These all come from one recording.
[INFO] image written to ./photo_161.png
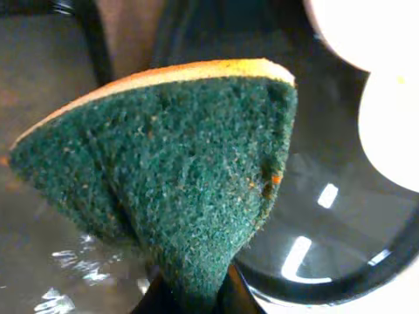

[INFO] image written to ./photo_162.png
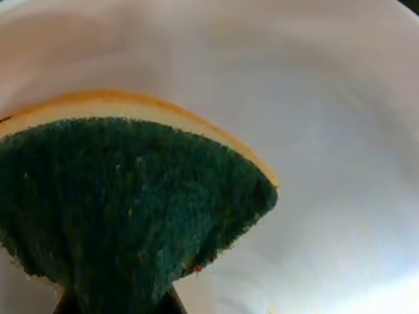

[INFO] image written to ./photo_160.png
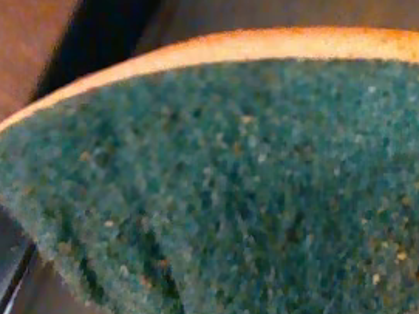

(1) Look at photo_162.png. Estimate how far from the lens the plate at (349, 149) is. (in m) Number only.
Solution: 0.13
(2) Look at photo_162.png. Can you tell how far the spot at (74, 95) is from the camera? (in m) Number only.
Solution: 0.09
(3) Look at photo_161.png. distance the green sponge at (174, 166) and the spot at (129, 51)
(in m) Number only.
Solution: 0.16
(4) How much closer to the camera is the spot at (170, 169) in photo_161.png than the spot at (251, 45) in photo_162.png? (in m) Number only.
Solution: 0.05
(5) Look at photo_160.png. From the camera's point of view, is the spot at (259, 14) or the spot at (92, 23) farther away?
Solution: spot at (259, 14)
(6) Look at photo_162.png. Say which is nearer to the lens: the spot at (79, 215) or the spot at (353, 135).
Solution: spot at (79, 215)
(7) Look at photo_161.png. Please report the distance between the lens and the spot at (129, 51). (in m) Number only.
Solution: 0.20
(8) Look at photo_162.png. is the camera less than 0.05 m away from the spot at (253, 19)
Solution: no
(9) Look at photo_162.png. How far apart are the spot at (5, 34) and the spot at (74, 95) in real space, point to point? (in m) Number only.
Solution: 0.02
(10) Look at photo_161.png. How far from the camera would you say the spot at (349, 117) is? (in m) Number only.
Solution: 0.27
